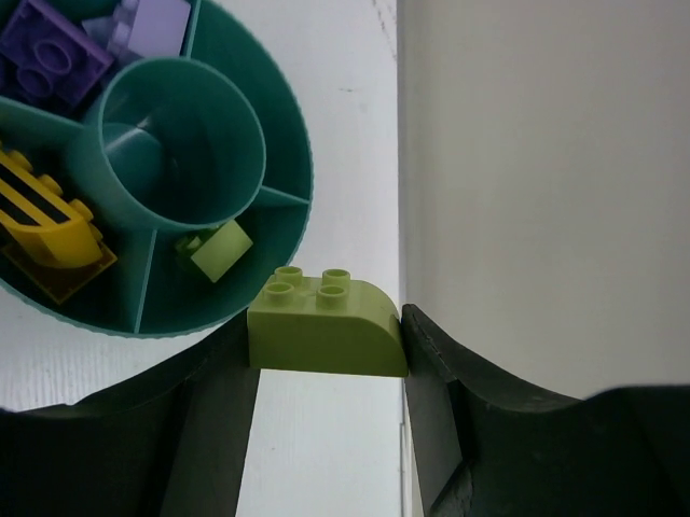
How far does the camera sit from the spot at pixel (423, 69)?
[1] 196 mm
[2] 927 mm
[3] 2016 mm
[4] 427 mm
4
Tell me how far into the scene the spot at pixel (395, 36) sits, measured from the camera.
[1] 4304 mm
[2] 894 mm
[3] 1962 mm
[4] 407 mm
4
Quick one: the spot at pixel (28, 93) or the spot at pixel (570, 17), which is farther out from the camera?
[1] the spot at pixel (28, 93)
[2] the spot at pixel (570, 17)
2
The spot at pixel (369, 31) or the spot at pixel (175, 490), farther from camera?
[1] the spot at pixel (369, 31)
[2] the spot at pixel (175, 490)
1
